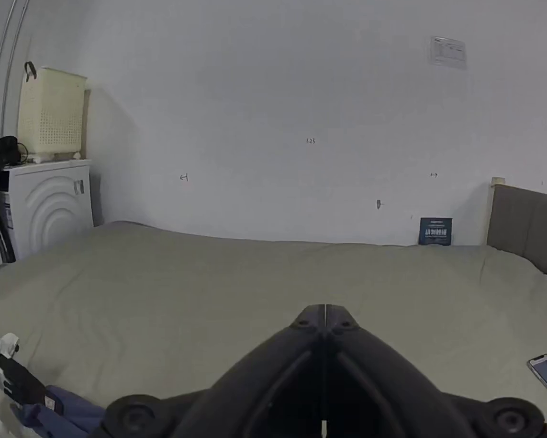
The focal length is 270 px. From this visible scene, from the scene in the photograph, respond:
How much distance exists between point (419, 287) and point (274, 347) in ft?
2.676

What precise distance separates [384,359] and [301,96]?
1.254 metres

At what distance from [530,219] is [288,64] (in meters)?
1.262

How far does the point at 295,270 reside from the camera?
937 millimetres

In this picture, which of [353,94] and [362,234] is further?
[362,234]

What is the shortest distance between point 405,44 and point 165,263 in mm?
1415

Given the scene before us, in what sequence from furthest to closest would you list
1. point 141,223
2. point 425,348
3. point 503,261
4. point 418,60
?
1. point 141,223
2. point 418,60
3. point 503,261
4. point 425,348

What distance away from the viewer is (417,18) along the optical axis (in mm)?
958

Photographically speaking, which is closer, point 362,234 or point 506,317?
point 506,317

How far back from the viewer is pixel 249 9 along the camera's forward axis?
43.34 inches

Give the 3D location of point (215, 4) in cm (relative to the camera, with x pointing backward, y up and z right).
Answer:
(-112.1, 109.5, -36.5)

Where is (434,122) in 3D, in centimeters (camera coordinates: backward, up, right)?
(-107.2, 45.3, 75.2)

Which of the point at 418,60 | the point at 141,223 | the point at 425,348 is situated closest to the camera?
the point at 425,348

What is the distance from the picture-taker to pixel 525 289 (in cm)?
56.7

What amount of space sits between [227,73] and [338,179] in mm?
755

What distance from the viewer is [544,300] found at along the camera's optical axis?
0.484m

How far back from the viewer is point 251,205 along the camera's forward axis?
132.0 cm

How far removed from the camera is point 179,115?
129.0 centimetres

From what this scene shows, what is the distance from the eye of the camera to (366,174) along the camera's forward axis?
3.905ft

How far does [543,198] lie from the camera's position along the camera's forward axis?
0.648 meters

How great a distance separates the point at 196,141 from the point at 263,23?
0.672 m

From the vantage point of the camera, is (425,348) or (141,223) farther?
(141,223)

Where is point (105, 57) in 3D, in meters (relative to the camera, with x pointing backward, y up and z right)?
(-1.302, 0.927, -1.102)
